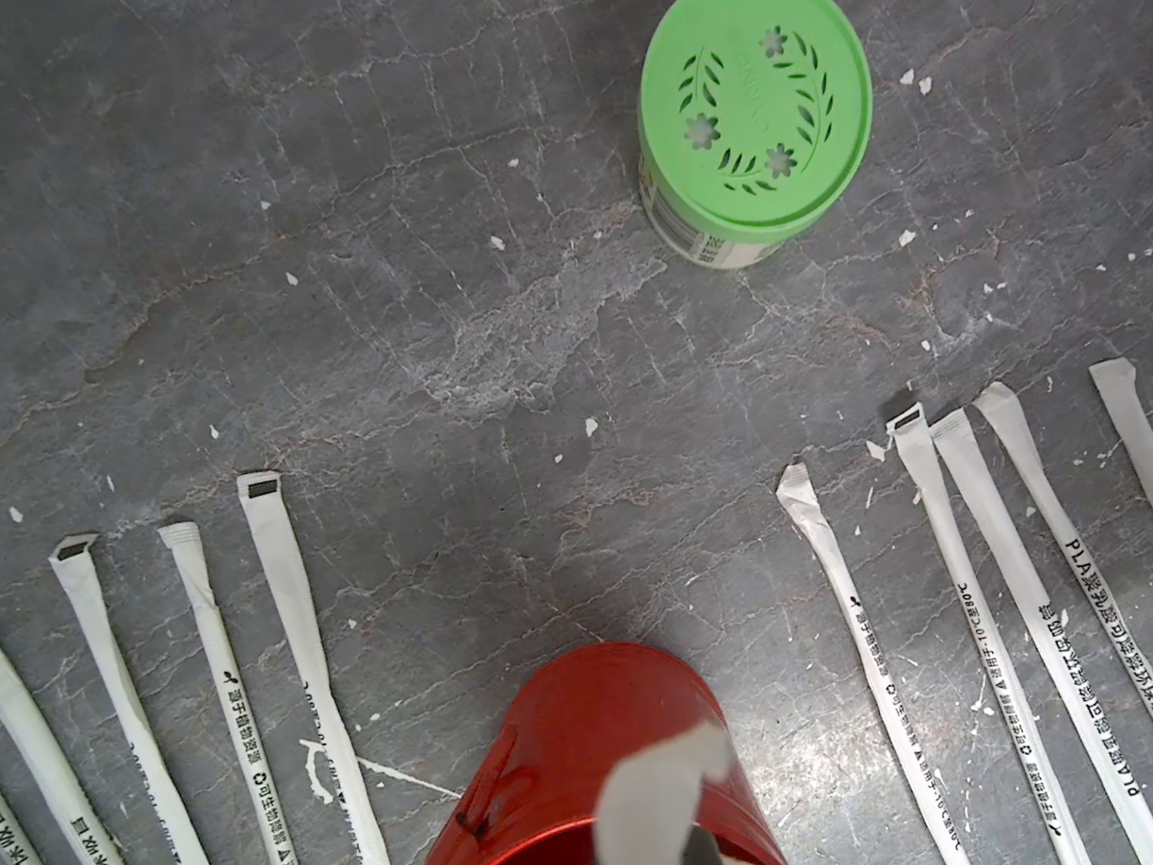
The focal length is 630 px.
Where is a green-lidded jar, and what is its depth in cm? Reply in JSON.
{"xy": [759, 100], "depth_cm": 18.2}
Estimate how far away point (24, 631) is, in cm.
22.5
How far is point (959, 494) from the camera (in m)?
0.248
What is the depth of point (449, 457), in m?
0.232
